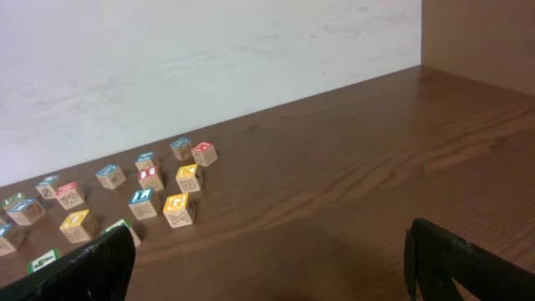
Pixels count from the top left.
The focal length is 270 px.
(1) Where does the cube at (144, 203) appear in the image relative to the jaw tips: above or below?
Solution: above
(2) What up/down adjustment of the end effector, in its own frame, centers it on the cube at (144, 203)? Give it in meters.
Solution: down: 0.150 metres
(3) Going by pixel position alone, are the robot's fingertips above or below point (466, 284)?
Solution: above
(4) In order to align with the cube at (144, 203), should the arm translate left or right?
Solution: left
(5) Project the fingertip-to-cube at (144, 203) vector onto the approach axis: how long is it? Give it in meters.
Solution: approximately 0.232 metres
